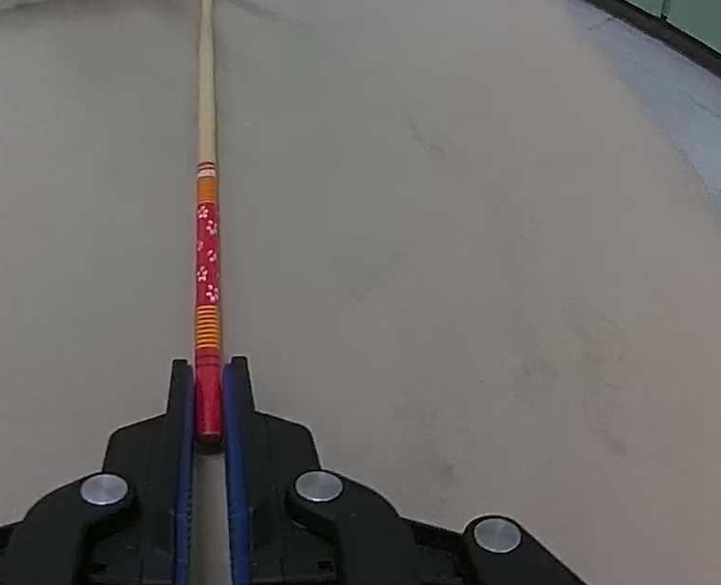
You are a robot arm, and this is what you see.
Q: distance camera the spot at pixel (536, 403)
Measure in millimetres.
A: around 131 mm
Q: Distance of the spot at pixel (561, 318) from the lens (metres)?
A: around 0.146 m
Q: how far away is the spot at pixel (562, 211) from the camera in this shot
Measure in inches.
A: around 6.7 in
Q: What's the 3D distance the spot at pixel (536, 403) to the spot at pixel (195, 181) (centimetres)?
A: around 11.7 cm
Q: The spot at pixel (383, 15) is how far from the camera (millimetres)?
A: around 240 mm
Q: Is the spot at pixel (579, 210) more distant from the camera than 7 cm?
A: yes
